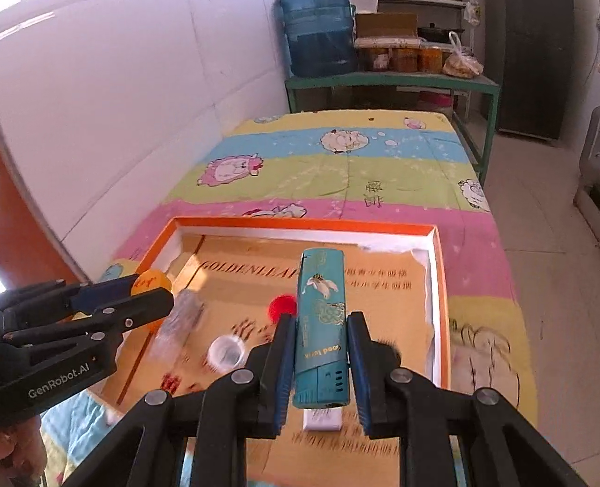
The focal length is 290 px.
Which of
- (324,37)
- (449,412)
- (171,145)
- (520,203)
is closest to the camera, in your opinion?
(449,412)

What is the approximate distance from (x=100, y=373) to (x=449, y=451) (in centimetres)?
12.6

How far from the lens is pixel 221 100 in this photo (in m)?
0.606

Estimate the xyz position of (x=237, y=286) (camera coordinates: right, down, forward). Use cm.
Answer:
(-6.1, 4.2, 27.5)

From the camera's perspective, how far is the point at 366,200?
347mm

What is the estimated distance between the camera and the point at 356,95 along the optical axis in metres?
1.596

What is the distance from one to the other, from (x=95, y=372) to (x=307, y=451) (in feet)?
0.471

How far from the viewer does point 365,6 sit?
955 millimetres

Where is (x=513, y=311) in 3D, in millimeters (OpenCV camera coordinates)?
(190, 61, 199)

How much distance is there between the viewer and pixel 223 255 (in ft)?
1.023

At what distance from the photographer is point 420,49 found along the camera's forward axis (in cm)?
81.7

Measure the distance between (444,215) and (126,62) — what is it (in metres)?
0.518

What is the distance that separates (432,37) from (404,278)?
2.077m

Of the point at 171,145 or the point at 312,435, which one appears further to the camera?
the point at 171,145

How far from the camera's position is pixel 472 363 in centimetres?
17.8

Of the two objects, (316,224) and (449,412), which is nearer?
(449,412)

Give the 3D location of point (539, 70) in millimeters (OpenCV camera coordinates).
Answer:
(1566, -1191, 1132)

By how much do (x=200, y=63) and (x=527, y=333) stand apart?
1.125m

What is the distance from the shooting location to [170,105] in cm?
45.0

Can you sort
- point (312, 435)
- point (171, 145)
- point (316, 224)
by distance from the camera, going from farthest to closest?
point (171, 145) → point (316, 224) → point (312, 435)

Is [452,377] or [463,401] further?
[452,377]

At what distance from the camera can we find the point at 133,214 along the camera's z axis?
0.402 metres

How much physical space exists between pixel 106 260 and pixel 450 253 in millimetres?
450
